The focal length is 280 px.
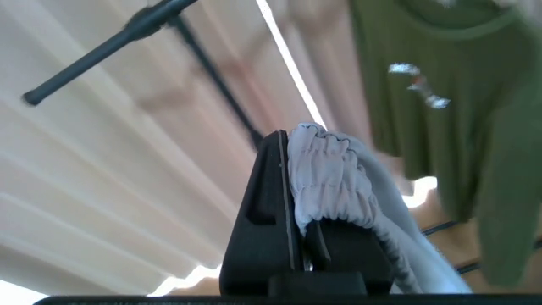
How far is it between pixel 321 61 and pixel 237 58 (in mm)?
213

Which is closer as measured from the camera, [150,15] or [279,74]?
[150,15]

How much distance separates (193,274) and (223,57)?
41.61 inches

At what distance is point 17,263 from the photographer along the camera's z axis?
1.022 m

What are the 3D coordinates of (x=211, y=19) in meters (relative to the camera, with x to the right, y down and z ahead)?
(-0.128, -0.304, 0.635)

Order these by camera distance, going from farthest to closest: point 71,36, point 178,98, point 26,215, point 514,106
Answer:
point 26,215 → point 178,98 → point 71,36 → point 514,106

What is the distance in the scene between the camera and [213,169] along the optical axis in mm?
883

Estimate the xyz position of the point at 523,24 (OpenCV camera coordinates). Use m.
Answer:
(0.259, -0.128, 0.277)

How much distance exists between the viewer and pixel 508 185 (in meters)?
0.405

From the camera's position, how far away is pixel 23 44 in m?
0.602

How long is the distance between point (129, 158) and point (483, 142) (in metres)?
0.845

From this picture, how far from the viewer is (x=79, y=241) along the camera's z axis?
1.013 metres

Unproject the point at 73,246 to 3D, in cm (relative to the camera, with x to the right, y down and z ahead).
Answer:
(-72.1, 35.3, 102.4)

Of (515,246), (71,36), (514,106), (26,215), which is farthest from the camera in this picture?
(26,215)

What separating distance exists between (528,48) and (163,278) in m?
1.436

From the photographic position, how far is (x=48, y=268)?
108.1 cm

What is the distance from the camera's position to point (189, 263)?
1245 mm

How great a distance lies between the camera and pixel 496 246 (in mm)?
514

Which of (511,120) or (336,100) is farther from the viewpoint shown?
(336,100)

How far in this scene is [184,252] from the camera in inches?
46.59

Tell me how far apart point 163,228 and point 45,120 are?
0.537 meters

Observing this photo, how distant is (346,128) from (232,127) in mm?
356

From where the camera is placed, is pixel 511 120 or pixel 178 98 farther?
pixel 178 98
